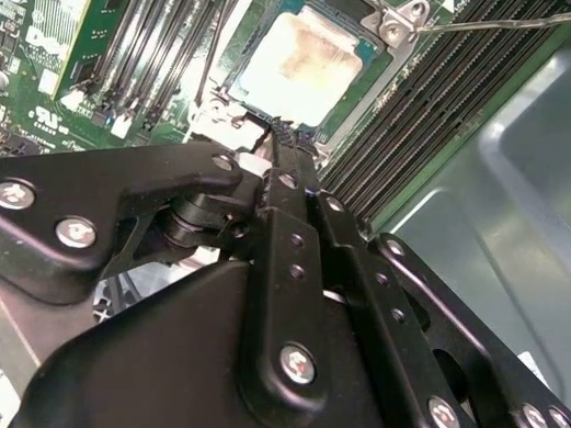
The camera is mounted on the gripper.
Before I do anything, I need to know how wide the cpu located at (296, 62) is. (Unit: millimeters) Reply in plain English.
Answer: Edge to edge, the cpu located at (296, 62) spans 43 mm.
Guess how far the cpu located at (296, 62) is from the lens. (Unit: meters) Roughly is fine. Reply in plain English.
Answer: From the viewpoint of this photo, the cpu located at (296, 62) is 0.19 m away.
